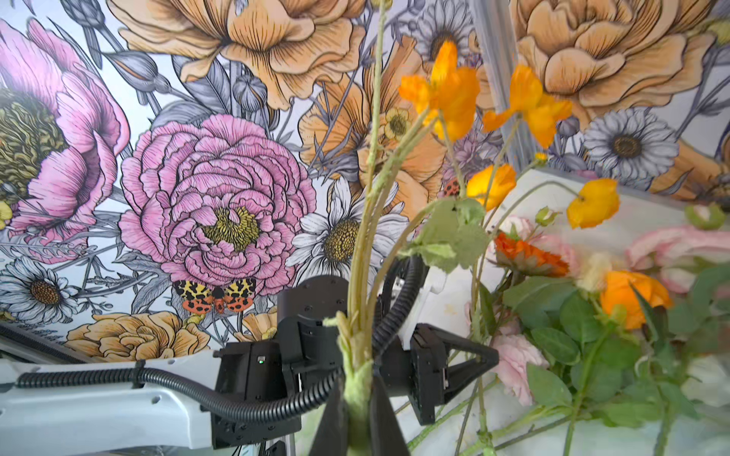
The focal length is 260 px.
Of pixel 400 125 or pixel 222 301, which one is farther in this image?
pixel 222 301

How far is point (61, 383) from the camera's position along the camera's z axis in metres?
0.208

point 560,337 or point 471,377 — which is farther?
point 560,337

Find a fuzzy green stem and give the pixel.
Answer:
(357,276)

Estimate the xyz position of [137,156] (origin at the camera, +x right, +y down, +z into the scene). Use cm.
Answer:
(-35.6, -12.9, 41.1)

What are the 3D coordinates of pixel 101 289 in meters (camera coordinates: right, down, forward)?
(-0.486, 0.084, 0.483)

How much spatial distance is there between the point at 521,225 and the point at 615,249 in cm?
12.5

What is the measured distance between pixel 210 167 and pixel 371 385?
479mm

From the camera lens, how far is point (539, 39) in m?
0.431

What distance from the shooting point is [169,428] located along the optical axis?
0.209 meters

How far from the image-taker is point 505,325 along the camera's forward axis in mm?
351

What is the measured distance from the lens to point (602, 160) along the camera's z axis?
0.463m

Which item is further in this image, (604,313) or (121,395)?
(604,313)

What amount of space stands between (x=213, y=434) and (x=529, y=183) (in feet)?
2.157

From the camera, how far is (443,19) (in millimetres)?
450

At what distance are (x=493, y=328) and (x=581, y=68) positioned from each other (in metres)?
0.407

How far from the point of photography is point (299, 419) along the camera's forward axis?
9.05 inches

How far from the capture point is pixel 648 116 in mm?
367
